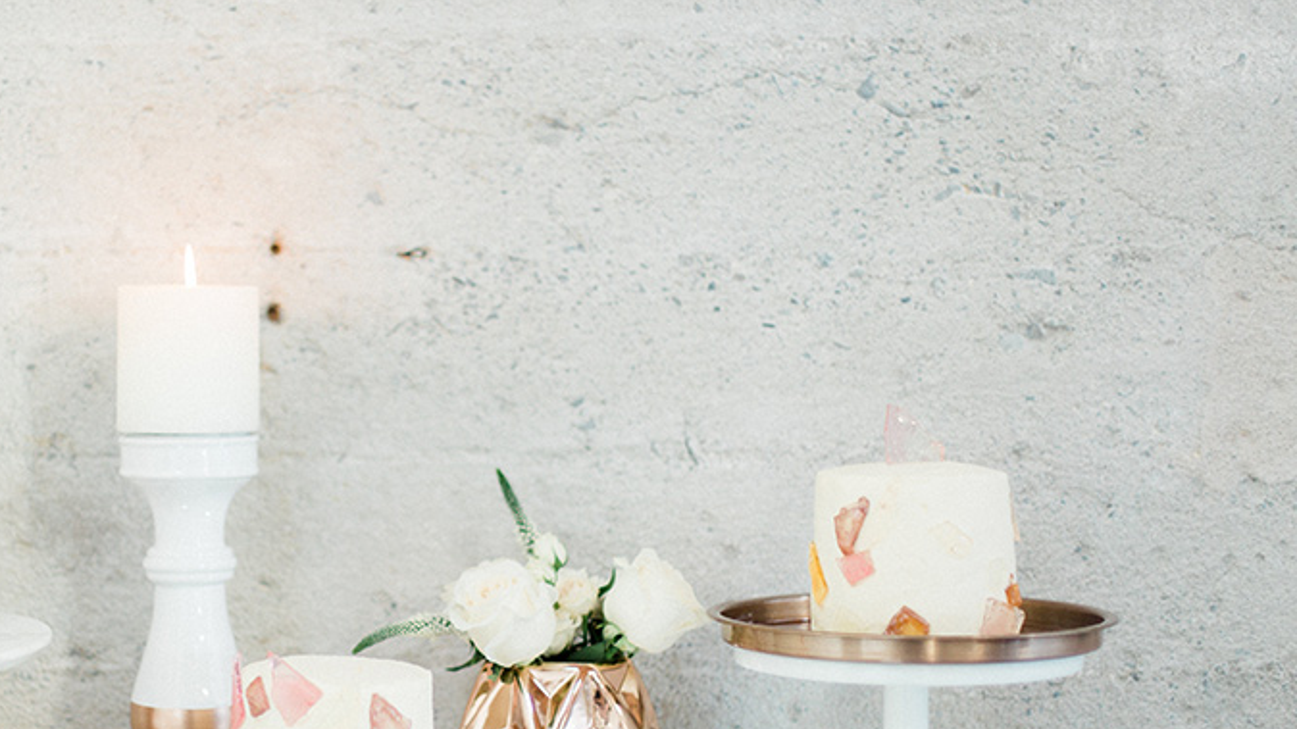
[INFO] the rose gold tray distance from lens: 1.50 metres
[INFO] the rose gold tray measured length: 0.24 metres
